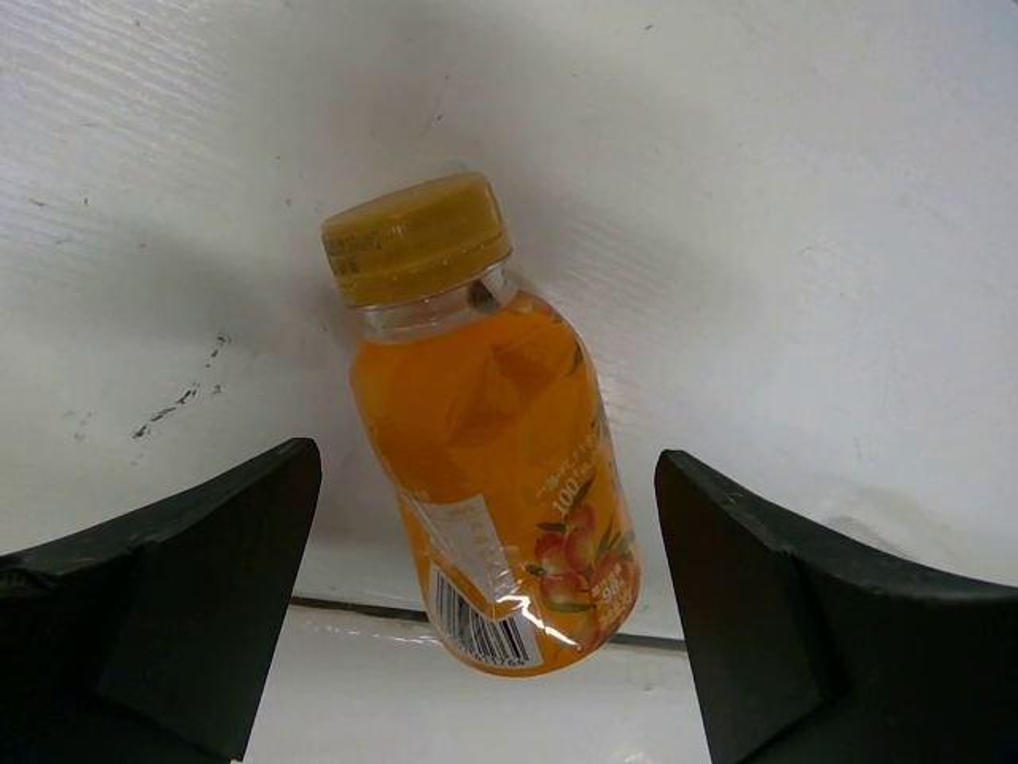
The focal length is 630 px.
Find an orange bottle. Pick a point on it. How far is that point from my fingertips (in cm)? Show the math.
Where the fingertips would meet: pixel (483, 458), depth ≈ 14.9 cm
Orange bottle: pixel (477, 462), depth ≈ 13.2 cm
Forward = object depth - fingertip depth = 13.2 - 14.9 = -1.7 cm
Right of the fingertips ≈ 0.0 cm
Down from the fingertips ≈ -0.1 cm
Total distance = √(forward² + right² + down²) = √((-1.7)² + 0.0² + (-0.1)²) = 1.7 cm
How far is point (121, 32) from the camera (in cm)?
12.6
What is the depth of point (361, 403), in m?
0.148
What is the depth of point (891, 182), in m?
0.191
